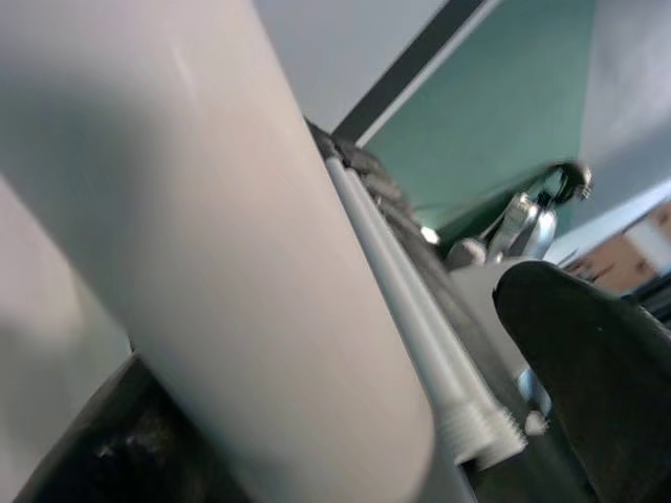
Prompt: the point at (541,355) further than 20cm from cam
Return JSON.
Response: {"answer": false}

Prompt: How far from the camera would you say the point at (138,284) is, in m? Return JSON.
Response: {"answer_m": 0.061}

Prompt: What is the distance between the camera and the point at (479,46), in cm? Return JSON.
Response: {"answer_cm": 81.0}

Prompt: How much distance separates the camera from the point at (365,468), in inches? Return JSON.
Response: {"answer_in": 2.5}

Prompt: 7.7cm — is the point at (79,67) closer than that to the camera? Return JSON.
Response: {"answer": true}

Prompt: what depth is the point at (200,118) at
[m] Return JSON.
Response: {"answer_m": 0.060}

